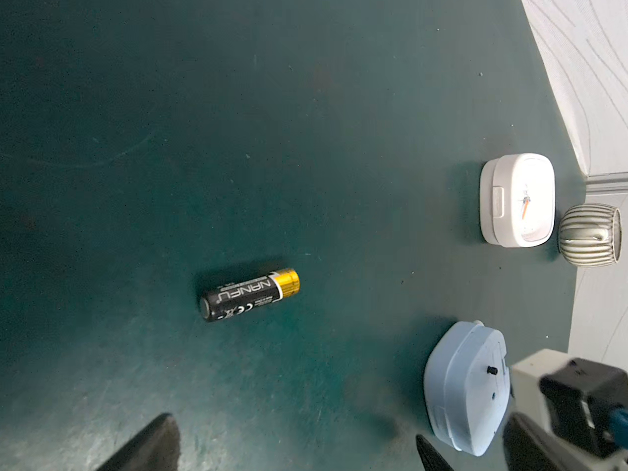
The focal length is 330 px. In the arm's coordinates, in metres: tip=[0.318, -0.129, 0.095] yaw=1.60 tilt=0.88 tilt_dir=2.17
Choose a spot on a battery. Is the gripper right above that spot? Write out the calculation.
Battery: pixel (234, 299)
Going straight down, the gripper lands at: (213, 361)
Gap right in the image ≈ 0.007 m
Gap up in the image ≈ 0.028 m
Image right, in the arm's axes = (cos(yaw), sin(yaw)) = (cos(1.60), sin(1.60)) = (-0.029, 1.000)
Image up, in the arm's axes = (-sin(yaw), cos(yaw)) = (-1.000, -0.029)
Move = gap right × image right + gap up × image up = 0.007 × (-0.029, 1.000) + 0.028 × (-1.000, -0.029) = (-0.028, 0.006) m
Target = tip + move = (0.318, -0.129) + (-0.028, 0.006) = (0.290, -0.123) m
Distance to move = √((-0.028)² + 0.006²) = 0.029 m
Lined up (within 0.02 m)? 0.029 ≥ 0.02, so no
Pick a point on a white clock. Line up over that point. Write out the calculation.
White clock: pixel (515, 177)
Going straight down, the gripper lands at: (213, 361)
Gap right in the image ≈ 0.285 m
Gap up in the image ≈ 0.107 m
Image right, in the arm's axes = (cos(yaw), sin(yaw)) = (cos(1.60), sin(1.60)) = (-0.029, 1.000)
Image up, in the arm's axes = (-sin(yaw), cos(yaw)) = (-1.000, -0.029)
Move = gap right × image right + gap up × image up = 0.285 × (-0.029, 1.000) + 0.107 × (-1.000, -0.029) = (-0.115, 0.282) m
Target = tip + move = (0.318, -0.129) + (-0.115, 0.282) = (0.203, 0.153) m
Distance to move = √((-0.115)² + 0.282²) = 0.305 m
Already lined up (within 0.02 m)? 0.305 ≥ 0.02, so no
